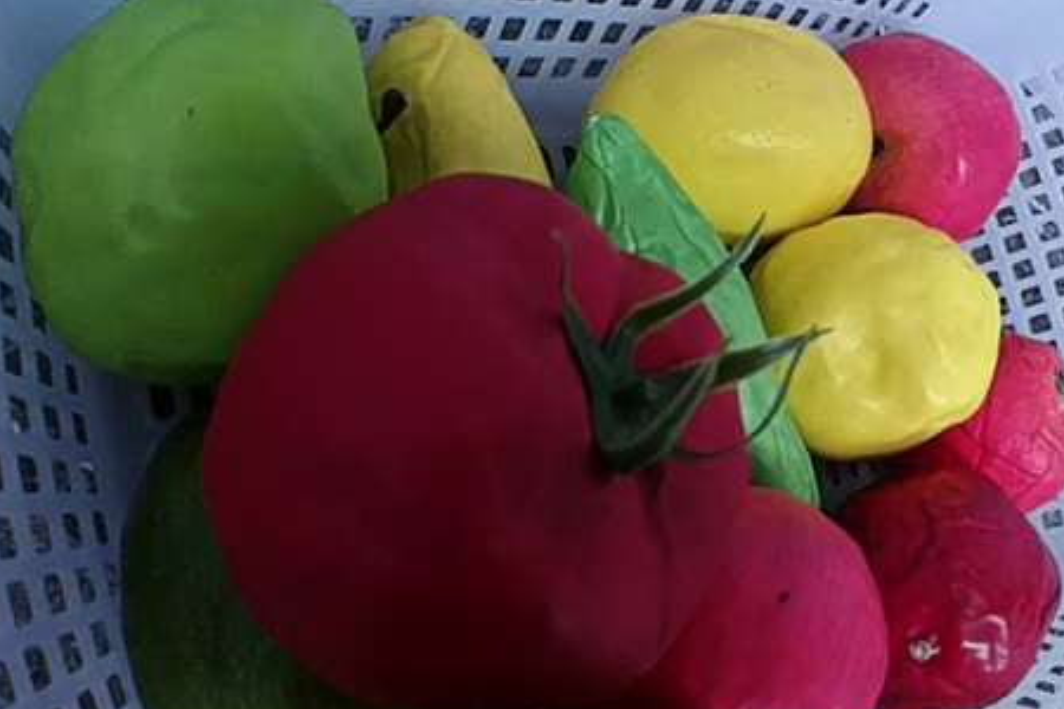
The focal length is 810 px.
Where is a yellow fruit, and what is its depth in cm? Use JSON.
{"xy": [748, 107], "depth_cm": 19.2}
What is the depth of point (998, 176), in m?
0.231
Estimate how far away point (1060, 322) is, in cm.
26.1
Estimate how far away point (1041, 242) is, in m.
0.262
